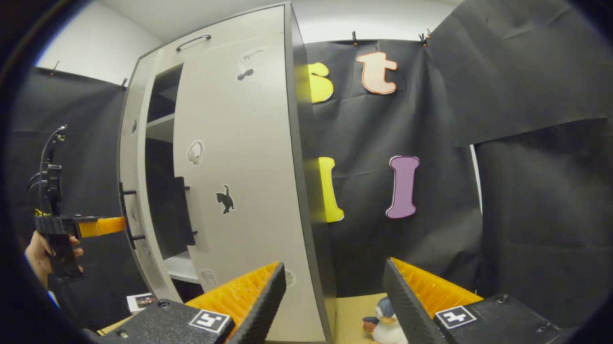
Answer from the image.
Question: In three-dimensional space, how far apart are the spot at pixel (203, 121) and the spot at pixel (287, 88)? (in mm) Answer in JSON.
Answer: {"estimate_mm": 189}

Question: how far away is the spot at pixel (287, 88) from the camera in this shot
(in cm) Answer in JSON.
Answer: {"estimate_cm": 38.6}

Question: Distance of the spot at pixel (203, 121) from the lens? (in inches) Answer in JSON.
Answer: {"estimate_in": 16.0}

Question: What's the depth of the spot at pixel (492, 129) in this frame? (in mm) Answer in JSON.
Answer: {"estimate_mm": 506}

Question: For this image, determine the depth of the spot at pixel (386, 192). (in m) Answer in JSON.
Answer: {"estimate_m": 0.845}

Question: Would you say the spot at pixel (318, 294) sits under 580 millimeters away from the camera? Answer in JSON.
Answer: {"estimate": true}

